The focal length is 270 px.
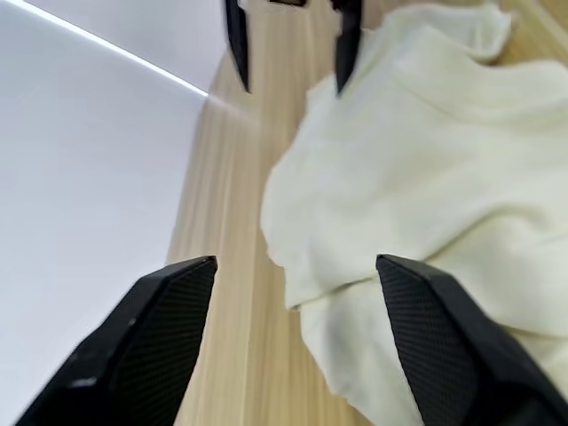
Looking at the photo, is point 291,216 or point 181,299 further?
point 291,216

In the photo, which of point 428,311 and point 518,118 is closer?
point 428,311

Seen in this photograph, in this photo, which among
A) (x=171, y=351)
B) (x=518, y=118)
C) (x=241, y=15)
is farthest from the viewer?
(x=241, y=15)

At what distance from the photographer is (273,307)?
0.842 ft

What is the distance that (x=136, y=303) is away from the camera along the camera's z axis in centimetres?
6.3

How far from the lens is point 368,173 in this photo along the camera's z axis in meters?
0.19

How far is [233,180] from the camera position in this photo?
451 mm

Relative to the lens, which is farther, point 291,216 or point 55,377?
point 291,216

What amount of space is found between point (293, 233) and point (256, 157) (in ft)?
0.62

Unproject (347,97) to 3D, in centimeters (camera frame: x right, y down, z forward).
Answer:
(5.3, -12.2, 24.4)

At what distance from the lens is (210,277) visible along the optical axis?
0.314 feet

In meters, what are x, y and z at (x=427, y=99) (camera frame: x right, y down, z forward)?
(0.087, -0.083, 0.169)

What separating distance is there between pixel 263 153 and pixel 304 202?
0.17 m

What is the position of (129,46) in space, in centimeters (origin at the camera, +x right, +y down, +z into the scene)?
(-49.4, -57.2, 83.0)

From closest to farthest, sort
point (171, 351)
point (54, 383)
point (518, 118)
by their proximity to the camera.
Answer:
point (54, 383) < point (171, 351) < point (518, 118)

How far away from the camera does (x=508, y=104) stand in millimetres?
137

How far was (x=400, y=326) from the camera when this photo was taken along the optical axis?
0.08 m

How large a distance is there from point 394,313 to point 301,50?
39.4 centimetres

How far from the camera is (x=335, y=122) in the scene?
0.25 meters

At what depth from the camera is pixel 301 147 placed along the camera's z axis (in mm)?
282

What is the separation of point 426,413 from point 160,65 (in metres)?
1.09

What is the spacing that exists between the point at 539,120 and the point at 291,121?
0.850ft

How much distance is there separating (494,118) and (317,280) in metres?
0.14
